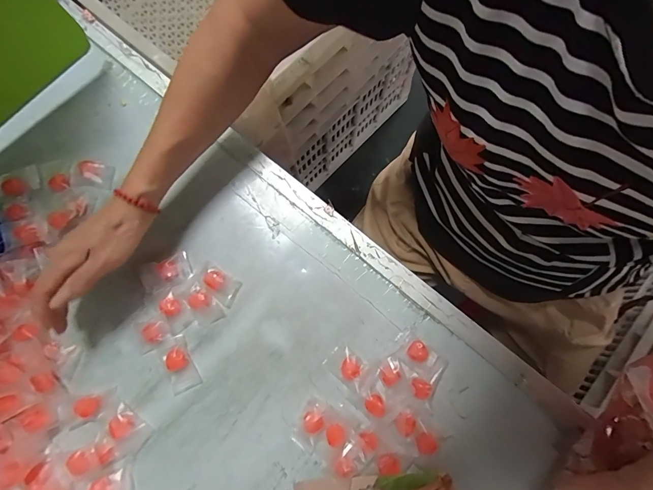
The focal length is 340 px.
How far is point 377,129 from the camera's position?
1203 millimetres

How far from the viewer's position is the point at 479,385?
36.2cm

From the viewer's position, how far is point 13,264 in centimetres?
37.8

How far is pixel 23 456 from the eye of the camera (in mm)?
330

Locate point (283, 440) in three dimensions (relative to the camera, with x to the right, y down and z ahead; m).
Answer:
(-0.045, 0.206, 0.354)

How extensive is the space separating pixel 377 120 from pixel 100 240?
1.038 meters

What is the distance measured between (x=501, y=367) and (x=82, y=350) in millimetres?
460

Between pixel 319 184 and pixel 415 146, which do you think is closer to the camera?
pixel 415 146

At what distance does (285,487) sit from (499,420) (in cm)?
23.6

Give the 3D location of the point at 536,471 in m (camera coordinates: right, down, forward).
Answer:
(0.217, 0.234, 0.346)

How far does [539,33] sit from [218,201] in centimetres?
33.7

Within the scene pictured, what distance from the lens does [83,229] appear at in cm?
30.8

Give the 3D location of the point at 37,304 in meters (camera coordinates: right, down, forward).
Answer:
(-0.259, 0.053, 0.301)

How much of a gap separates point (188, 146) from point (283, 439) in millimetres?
317

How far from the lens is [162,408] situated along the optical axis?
0.360 m

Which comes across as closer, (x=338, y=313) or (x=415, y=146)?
(x=338, y=313)

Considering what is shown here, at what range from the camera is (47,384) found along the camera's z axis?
35.9 cm

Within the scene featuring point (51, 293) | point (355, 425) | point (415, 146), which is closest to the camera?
point (51, 293)

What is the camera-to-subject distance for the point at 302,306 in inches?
15.04

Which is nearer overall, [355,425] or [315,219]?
[355,425]

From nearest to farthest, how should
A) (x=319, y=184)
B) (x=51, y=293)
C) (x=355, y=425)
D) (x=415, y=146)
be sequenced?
(x=51, y=293)
(x=355, y=425)
(x=415, y=146)
(x=319, y=184)

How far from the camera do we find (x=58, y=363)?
0.365 meters

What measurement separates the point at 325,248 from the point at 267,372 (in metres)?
0.151
